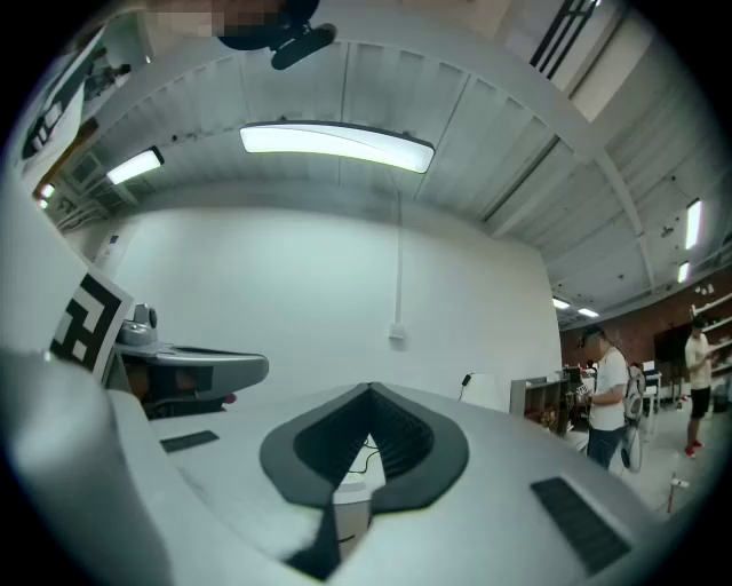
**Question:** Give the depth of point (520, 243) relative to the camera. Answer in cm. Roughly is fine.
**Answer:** It's 164 centimetres away.

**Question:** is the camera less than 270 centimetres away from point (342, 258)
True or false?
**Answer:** True

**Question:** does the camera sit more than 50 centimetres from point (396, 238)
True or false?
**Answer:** True

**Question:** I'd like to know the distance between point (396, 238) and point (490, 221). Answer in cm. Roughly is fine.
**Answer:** Around 115 centimetres, point to point.

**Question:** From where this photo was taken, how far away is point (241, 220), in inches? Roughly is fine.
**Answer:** Roughly 46 inches.

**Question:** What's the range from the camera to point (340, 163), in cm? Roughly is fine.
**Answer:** Roughly 123 centimetres.

